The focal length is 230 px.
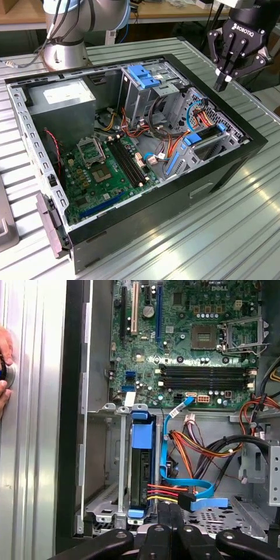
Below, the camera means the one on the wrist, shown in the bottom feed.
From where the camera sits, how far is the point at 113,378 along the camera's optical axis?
38.9cm

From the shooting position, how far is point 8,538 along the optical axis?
43.8 centimetres

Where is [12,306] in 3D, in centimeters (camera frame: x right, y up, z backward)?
(-24.2, 21.5, -45.0)

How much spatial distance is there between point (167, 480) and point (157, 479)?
4.4 cm

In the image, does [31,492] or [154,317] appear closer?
[154,317]

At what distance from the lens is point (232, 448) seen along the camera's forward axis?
355mm

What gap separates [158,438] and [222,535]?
156mm

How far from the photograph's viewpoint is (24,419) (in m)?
0.441

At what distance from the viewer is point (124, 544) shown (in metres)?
0.100

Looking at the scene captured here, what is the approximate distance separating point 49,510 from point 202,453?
303 mm

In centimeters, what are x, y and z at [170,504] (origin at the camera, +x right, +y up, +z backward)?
(2.0, -5.7, -15.5)

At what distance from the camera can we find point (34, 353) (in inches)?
17.40

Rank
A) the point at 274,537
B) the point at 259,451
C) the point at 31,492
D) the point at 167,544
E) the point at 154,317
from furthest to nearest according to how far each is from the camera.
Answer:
the point at 31,492 → the point at 154,317 → the point at 259,451 → the point at 274,537 → the point at 167,544

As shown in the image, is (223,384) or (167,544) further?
(223,384)

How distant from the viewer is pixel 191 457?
1.270 feet

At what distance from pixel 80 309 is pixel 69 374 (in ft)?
0.228

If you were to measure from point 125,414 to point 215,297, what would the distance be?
27.2 cm

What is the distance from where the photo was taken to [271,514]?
28.8 centimetres

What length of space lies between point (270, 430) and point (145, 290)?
29.9 cm

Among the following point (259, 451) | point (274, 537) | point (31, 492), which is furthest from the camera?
point (31, 492)

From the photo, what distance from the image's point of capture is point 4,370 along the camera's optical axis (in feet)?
1.397

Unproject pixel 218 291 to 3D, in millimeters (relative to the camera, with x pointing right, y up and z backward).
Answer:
(131, 214, -375)
